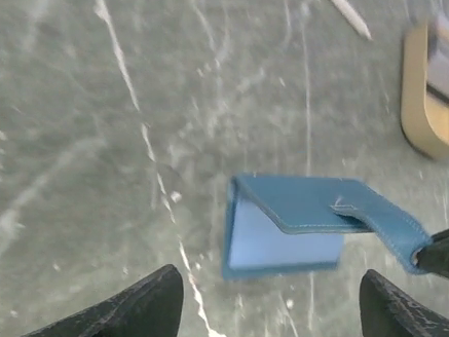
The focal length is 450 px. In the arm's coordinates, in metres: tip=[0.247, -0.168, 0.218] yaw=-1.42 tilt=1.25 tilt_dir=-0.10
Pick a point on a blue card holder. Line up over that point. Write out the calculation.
Blue card holder: at (293, 214)
Going straight down, the gripper lands at: (100, 311)
Gap right in the picture: about 0.061 m
Gap up in the picture: about 0.048 m
Picture right, in the arm's axes = (cos(yaw), sin(yaw)) = (cos(-1.42), sin(-1.42)) = (0.150, -0.989)
Picture up, in the arm's axes = (-sin(yaw), cos(yaw)) = (0.989, 0.150)
Move = gap right * picture right + gap up * picture up = 0.061 * (0.150, -0.989) + 0.048 * (0.989, 0.150) = (0.057, -0.053) m
New position = tip + move = (0.247, -0.168) + (0.057, -0.053) = (0.304, -0.221) m
Distance to move = sqrt(0.057^2 + (-0.053)^2) = 0.078 m
Lined up before moving (within 0.02 m)? 0.078 >= 0.02, so no
